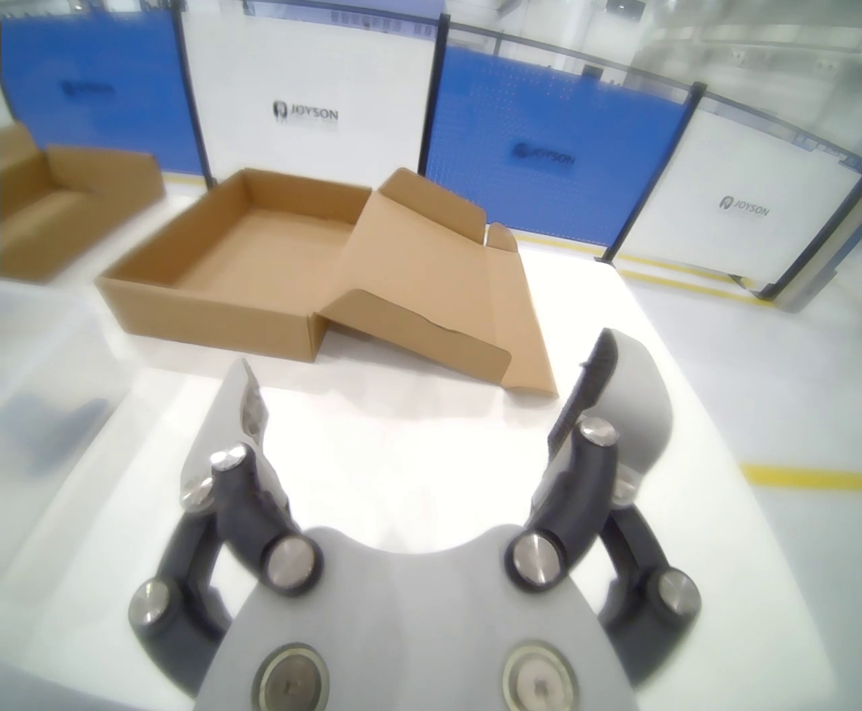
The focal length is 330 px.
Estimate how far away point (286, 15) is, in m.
1.651
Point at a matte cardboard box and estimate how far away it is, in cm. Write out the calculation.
Pixel: (271, 258)
Opposite edges: (153, 236), (528, 289)
Size in pixels = sqrt((528 - 153)**2 + (289 - 236)**2) = 379 px
Real size ~ 48.9 cm
Distance = focal length * real size / size in pixels = 330 * 48.9 / 379 = 42.6 cm
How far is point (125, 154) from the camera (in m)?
0.481
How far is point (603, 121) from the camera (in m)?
1.909
